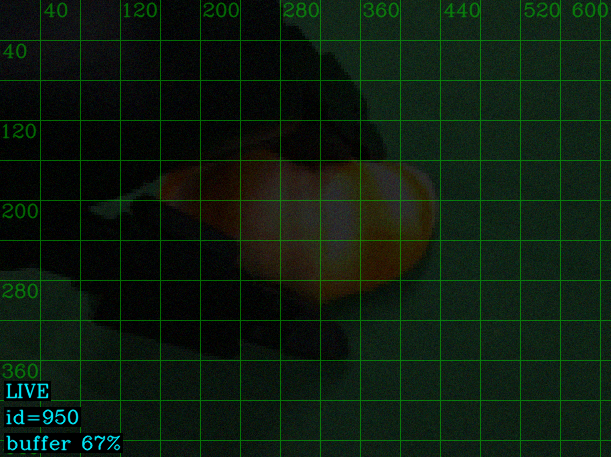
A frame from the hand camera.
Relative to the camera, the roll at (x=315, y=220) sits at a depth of 13.2 cm.
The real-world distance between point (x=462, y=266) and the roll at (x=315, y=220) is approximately 7.4 cm.
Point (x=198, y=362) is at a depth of 15.3 cm.
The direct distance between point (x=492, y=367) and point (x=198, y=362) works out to 11.5 cm.
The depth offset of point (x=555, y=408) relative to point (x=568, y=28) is -13.0 cm.
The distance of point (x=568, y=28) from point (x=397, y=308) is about 25.0 cm.
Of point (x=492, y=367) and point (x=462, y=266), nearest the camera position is point (x=492, y=367).
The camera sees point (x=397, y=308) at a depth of 15.6 cm.
